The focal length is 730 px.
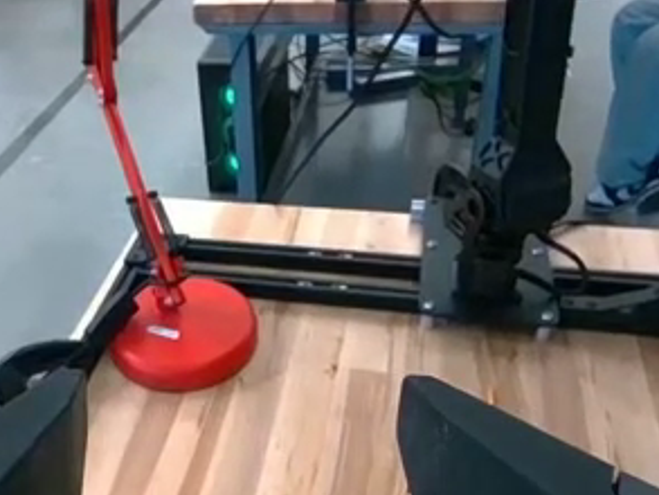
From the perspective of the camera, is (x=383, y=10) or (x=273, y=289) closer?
(x=273, y=289)

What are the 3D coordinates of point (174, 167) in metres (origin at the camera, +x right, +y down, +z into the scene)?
(-0.636, -0.327, 2.947)

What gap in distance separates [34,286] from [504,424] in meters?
2.602

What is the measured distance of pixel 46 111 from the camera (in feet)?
12.169

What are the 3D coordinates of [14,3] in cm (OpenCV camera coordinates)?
(-230.7, -181.2, 513.7)

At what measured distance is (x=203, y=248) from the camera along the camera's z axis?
86.3 centimetres

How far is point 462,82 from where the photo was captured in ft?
9.929

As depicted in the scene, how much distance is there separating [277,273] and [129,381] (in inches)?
8.70

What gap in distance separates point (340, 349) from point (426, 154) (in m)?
2.223

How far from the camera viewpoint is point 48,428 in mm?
79

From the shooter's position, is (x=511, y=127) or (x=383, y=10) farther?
(x=383, y=10)

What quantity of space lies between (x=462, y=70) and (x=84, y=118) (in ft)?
6.029

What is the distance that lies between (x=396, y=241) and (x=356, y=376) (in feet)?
0.753

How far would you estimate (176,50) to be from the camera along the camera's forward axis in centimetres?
411.1

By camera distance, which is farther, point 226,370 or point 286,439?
point 226,370

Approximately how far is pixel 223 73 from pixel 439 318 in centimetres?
188.9

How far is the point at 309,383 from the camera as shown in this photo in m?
0.700

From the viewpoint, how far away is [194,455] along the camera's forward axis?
61.9 centimetres

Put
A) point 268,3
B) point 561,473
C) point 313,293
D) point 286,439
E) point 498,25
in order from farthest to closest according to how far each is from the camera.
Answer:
point 268,3 → point 498,25 → point 313,293 → point 286,439 → point 561,473

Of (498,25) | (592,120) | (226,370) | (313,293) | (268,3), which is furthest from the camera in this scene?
(592,120)

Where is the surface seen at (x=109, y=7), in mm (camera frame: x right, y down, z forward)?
(-200, -219, 651)

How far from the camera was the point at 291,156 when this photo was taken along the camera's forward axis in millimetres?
2793

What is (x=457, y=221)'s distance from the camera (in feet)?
2.465
